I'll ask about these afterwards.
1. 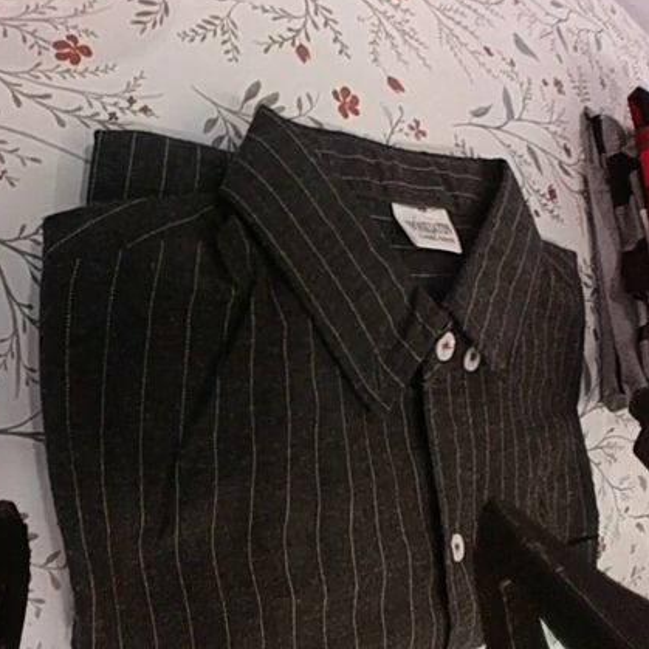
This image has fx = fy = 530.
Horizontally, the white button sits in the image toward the right.
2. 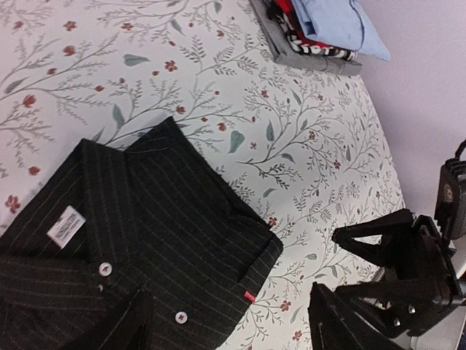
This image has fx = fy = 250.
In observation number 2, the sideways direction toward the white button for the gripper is left.
